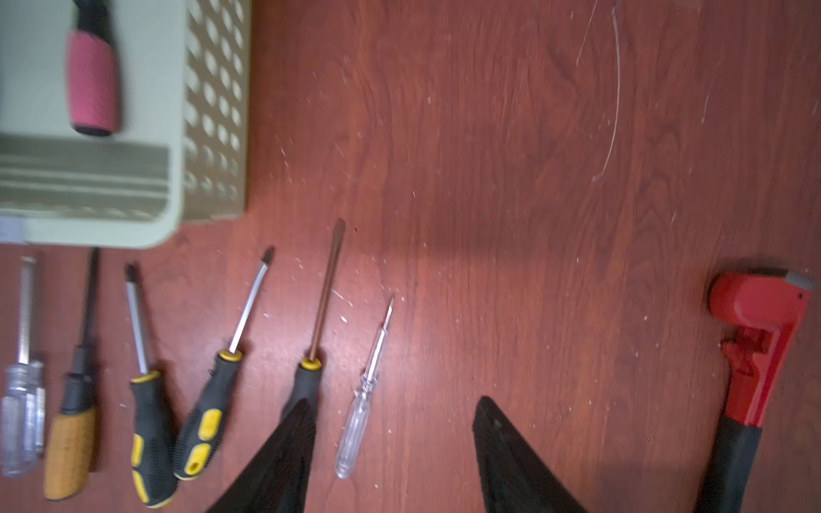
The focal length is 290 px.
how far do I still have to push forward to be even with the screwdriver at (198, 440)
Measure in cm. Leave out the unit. 5.9
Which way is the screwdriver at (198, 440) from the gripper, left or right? left
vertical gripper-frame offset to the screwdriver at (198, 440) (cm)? 10.7 down
